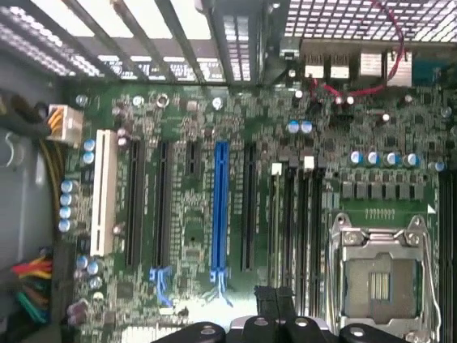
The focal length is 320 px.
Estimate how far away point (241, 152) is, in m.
0.233
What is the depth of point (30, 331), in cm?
18.4
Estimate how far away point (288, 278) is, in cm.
22.7
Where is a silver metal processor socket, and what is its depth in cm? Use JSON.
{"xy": [378, 280], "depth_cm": 22.7}
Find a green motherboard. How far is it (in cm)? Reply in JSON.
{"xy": [194, 223], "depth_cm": 23.0}
